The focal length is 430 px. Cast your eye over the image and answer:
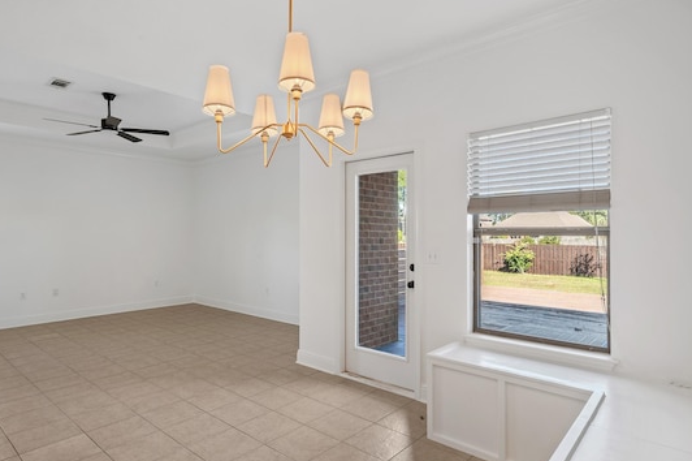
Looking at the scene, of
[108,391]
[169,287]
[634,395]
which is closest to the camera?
[634,395]

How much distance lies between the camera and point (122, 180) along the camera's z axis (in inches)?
299

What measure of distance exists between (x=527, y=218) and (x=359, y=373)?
2.15m

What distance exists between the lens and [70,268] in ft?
22.9

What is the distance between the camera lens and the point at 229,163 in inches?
309

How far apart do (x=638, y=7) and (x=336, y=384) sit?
3.57m

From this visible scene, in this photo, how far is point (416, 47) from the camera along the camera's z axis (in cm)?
340

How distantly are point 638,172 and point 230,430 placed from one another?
314cm

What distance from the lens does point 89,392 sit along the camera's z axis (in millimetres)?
3767

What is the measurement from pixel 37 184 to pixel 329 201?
206 inches

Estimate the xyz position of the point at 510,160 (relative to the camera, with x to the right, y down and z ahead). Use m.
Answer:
(1.18, -0.50, 3.10)

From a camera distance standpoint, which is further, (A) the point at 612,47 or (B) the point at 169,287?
(B) the point at 169,287

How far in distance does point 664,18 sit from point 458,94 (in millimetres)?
1283

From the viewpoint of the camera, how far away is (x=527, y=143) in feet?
9.93

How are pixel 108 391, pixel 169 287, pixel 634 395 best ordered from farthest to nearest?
pixel 169 287 → pixel 108 391 → pixel 634 395

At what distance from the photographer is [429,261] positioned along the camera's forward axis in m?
3.47

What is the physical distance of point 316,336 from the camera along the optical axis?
443 cm

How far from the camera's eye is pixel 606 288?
2751 mm

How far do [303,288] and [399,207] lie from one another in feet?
4.66

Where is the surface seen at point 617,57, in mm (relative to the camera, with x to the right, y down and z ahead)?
(1663, -1056, 2674)

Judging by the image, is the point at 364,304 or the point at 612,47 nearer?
the point at 612,47

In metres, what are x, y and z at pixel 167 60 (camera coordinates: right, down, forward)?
(-1.49, -1.41, 3.57)

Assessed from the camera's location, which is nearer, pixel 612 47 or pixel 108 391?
pixel 612 47
